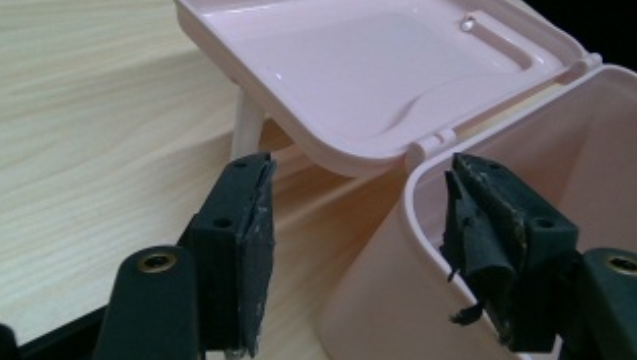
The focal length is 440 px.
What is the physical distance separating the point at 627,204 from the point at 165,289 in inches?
12.46

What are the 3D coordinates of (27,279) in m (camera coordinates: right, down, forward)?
(-0.143, 0.049, 0.219)

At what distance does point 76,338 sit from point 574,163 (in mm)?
317

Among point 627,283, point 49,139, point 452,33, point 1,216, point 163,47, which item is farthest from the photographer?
point 163,47

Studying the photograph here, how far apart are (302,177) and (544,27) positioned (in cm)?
18.9

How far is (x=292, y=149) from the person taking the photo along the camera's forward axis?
31.8cm

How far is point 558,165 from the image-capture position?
0.298 metres

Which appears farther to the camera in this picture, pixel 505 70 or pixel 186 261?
pixel 505 70

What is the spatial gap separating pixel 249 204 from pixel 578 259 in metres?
0.057

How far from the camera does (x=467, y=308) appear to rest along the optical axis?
5.34 inches

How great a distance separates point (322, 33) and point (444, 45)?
8.6cm

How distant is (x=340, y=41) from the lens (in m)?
0.263

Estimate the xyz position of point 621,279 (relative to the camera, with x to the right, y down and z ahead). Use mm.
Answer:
(44, 14, 64)

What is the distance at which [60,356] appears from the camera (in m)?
0.067

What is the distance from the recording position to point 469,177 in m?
0.096

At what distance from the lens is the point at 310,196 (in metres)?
0.299

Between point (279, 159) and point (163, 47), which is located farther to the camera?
point (163, 47)

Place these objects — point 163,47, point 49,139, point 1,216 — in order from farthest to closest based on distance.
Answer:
1. point 163,47
2. point 49,139
3. point 1,216

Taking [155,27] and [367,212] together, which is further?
[155,27]

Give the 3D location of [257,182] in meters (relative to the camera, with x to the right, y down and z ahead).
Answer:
(-0.013, 0.000, 0.092)

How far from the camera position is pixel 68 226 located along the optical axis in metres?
0.240

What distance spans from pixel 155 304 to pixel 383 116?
17.4cm

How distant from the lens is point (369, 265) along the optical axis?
0.179m
